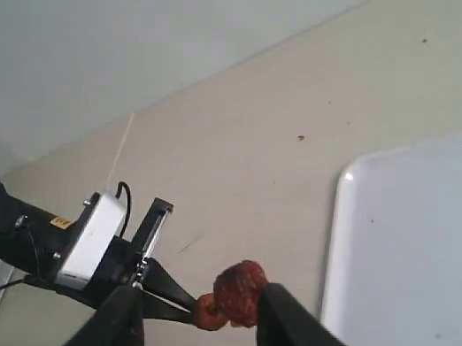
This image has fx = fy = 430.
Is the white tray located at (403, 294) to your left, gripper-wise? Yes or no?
no
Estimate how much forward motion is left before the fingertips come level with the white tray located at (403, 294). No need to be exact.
approx. 24 cm
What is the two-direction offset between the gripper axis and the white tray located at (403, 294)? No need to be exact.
19 cm right; 15 cm down
